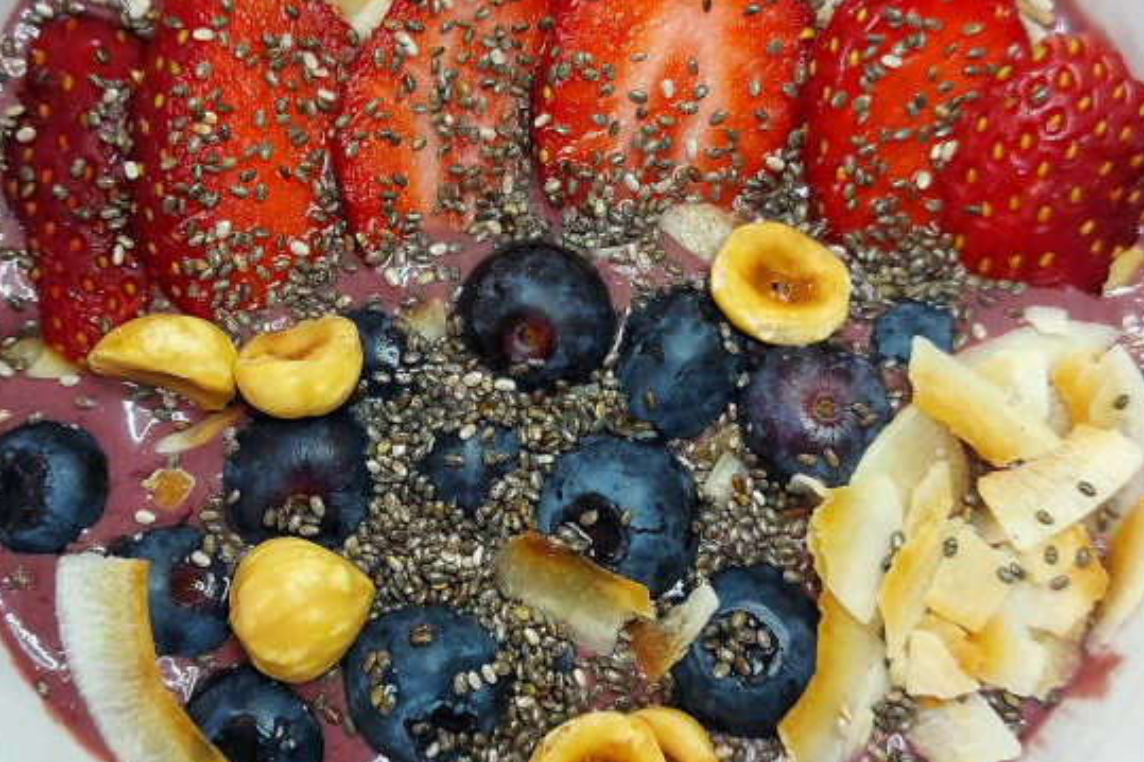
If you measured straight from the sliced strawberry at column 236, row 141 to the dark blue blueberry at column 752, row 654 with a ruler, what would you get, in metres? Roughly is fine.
~0.07 m.

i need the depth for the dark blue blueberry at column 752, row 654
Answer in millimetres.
~207 mm.

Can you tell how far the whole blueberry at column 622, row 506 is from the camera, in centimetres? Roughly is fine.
~21 cm.

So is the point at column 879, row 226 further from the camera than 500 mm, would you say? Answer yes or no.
No.

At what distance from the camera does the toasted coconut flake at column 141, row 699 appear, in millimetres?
~211 mm.

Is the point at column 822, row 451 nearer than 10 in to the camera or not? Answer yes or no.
Yes.

